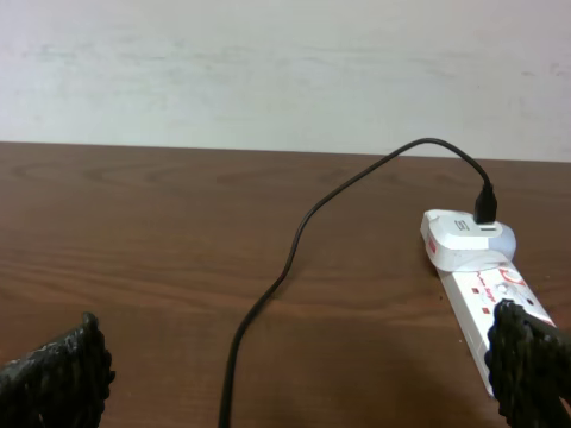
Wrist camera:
**Question:** You're trying to reach the white adapter at (471, 247). Move left or right?
1. right
2. left
**Answer:** 1.

**Question:** gripper pushed 10in where it points... still short of the white adapter at (471, 247)?
1. No
2. Yes
**Answer:** 1.

